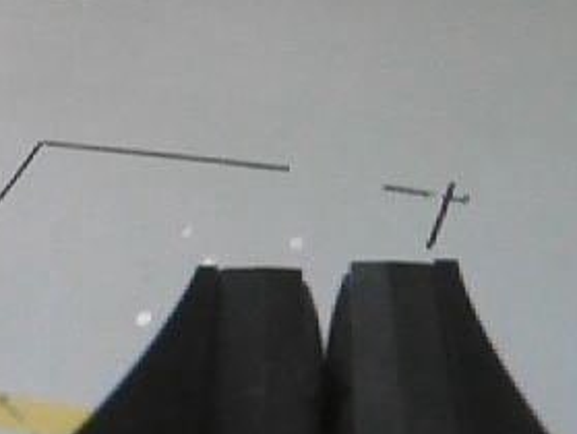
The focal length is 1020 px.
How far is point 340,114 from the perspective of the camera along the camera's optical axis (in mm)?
1621

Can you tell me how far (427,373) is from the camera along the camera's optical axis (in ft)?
0.37

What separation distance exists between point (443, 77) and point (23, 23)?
81.3 cm

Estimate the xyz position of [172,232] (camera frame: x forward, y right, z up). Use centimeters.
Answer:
(146.0, -16.3, -2.0)

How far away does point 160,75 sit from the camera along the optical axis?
69.01 inches

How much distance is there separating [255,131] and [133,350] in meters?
0.44

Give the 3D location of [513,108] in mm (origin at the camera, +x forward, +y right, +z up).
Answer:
(1590, 355, 170)

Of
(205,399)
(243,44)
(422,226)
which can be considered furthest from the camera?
(243,44)

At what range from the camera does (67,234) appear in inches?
58.39

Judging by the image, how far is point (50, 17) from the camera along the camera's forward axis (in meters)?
1.94

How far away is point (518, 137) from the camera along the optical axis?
5.042 feet

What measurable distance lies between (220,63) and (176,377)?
1.68m

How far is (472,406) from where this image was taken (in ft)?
0.36

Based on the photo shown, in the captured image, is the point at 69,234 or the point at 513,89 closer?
the point at 69,234

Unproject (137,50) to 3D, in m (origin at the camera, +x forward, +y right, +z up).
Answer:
(1.816, -0.271, 0.298)

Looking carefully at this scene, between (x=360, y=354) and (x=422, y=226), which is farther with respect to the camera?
(x=422, y=226)

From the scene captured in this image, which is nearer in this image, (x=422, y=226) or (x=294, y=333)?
(x=294, y=333)

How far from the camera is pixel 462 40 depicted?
5.716 feet

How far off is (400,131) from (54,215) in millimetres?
532

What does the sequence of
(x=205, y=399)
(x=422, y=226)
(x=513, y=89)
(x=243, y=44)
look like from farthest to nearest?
(x=243, y=44) > (x=513, y=89) > (x=422, y=226) > (x=205, y=399)

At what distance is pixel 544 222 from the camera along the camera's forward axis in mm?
1400

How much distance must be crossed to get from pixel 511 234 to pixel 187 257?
443 millimetres

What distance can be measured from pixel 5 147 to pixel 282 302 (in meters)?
1.58
